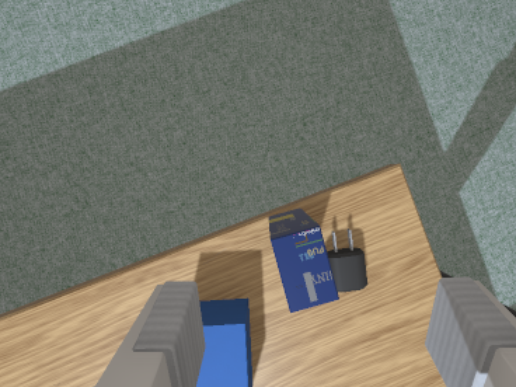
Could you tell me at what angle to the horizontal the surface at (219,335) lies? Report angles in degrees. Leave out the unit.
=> 0
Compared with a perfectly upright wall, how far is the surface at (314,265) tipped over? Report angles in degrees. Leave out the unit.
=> 90
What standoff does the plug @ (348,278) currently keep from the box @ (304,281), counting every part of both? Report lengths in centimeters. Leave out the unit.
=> 0.8
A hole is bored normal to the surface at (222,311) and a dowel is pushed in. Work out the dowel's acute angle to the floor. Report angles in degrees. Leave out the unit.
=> 0
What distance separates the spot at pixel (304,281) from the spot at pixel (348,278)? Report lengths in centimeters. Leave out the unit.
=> 8.8
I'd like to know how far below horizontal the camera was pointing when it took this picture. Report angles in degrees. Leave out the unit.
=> 87
